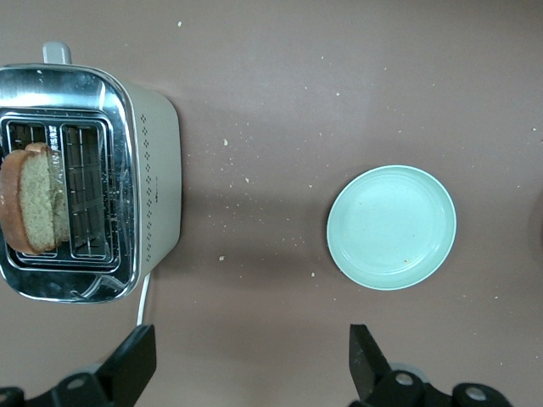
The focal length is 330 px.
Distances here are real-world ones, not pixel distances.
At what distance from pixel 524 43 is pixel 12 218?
0.66 m

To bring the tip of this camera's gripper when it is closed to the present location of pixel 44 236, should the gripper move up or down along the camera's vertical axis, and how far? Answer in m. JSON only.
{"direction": "up", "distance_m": 0.034}

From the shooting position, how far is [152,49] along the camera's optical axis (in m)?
0.47

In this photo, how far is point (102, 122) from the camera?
0.32m

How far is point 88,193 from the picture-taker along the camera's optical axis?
35.8 centimetres

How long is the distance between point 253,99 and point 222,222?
19.4 cm

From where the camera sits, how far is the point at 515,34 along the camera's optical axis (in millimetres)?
465

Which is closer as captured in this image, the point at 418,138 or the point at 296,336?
the point at 418,138

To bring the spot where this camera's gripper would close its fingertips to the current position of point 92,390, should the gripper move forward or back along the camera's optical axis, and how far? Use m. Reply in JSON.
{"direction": "back", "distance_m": 0.064}

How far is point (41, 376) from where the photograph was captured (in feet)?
1.91

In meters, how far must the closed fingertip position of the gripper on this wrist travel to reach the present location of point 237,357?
0.46

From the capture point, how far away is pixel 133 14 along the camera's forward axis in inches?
18.21

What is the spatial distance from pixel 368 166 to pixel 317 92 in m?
0.14

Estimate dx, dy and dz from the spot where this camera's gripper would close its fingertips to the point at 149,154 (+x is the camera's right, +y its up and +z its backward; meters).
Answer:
(-0.128, 0.121, -0.201)

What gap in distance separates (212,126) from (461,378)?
0.61 meters

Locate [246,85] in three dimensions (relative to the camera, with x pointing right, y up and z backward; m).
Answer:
(-0.041, 0.179, -0.481)

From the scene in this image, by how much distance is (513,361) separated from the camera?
1.880 ft

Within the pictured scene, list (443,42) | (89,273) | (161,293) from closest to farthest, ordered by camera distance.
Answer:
(89,273), (443,42), (161,293)

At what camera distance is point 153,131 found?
37.5cm

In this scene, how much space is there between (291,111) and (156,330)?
0.43 meters

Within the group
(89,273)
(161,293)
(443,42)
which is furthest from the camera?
(161,293)

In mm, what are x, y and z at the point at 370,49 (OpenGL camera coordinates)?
(138, 227, -470)

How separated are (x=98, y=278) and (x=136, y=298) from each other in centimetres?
21.8

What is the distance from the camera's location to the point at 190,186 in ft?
1.68

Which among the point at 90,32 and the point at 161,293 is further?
the point at 161,293

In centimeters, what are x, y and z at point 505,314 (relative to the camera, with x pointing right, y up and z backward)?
(39.3, -18.2, -55.5)

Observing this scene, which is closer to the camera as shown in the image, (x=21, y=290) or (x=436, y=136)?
(x=21, y=290)
